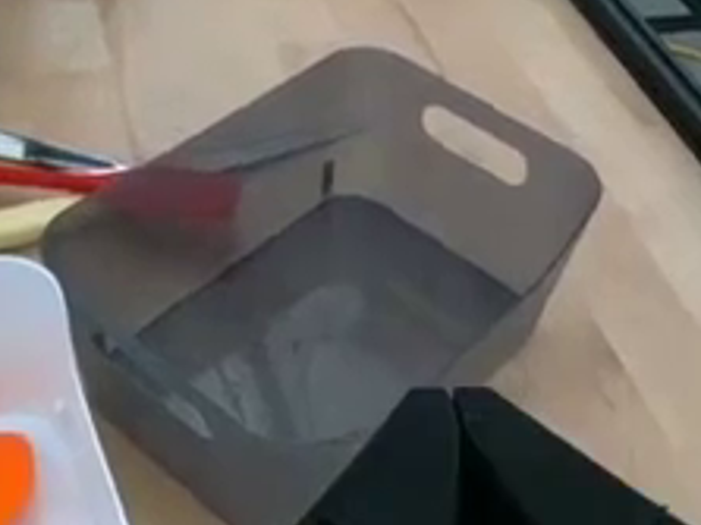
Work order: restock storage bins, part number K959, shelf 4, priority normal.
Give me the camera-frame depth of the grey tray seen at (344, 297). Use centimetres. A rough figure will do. 46 cm
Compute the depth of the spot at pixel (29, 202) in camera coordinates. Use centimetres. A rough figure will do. 48 cm
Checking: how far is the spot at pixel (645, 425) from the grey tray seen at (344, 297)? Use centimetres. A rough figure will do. 14 cm
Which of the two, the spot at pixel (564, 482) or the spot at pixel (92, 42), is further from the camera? the spot at pixel (92, 42)
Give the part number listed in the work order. The part number in the work order is K959.
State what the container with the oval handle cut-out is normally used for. It is normally used for storing and carrying small items.
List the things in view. In view are a see-through grey plastic bin, part of a whitish container with something orange in it, some red and pale long objects, a black-edged object in the top right corner, black gripper fingers and a wooden surface.
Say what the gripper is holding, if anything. The gripper doesn't appear to be holding anything; its black fingers look closed together in front of the grey bin.
